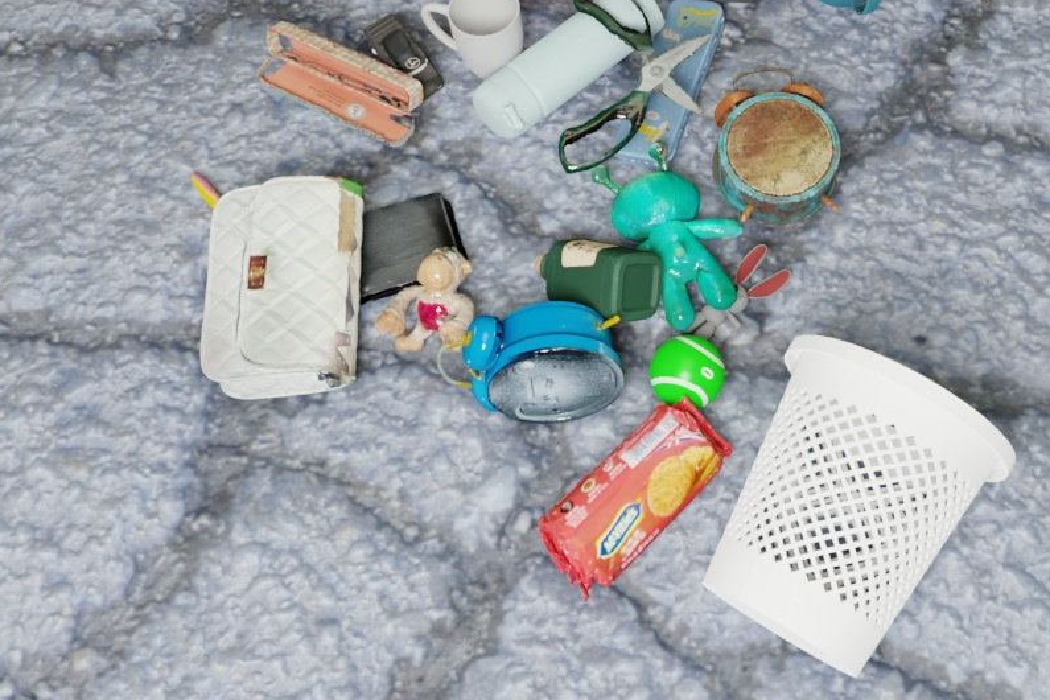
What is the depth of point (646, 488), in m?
0.954
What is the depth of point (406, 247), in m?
1.131
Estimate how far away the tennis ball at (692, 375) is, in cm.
105.1
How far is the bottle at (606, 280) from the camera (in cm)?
109.1
